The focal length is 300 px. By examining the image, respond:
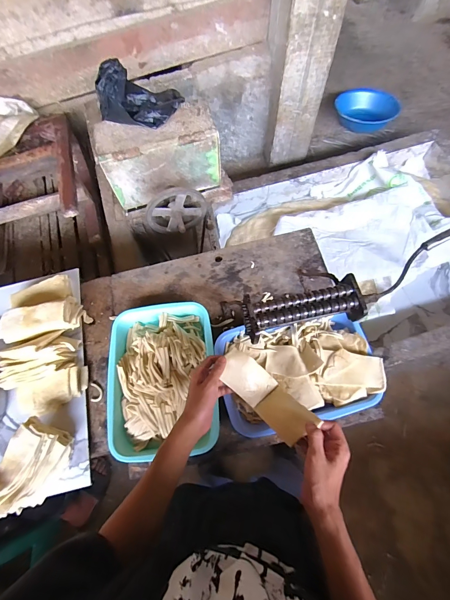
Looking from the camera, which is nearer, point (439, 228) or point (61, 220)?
point (61, 220)

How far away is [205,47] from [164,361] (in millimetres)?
1561

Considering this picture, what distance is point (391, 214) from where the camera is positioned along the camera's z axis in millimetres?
1582

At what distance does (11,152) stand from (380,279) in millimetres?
1799

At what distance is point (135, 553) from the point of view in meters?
0.364

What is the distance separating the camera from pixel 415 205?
1.581 m

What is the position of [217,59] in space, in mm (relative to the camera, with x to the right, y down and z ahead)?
(-34, -1178, 1488)

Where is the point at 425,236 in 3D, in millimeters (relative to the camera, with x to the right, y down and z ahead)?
(1004, -317, 1518)

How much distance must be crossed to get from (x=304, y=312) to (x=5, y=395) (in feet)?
2.128

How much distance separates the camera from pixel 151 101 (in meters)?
0.897

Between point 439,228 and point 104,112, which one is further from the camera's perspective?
point 439,228

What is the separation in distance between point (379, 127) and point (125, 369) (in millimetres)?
2185

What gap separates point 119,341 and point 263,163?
177.4 cm

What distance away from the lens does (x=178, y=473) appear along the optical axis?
447 mm

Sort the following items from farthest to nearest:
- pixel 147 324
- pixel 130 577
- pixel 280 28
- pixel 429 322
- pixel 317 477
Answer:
pixel 429 322 → pixel 280 28 → pixel 147 324 → pixel 317 477 → pixel 130 577

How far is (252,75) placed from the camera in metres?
1.531

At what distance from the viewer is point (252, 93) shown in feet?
5.249

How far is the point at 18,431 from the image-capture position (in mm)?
562

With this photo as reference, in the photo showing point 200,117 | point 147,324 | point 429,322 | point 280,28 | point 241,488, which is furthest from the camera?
point 429,322

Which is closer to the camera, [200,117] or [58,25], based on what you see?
[200,117]

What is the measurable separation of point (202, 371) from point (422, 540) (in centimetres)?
135.6

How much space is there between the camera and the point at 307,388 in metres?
0.604

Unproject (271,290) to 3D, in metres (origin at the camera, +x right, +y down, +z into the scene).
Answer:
(0.111, -0.023, 0.733)
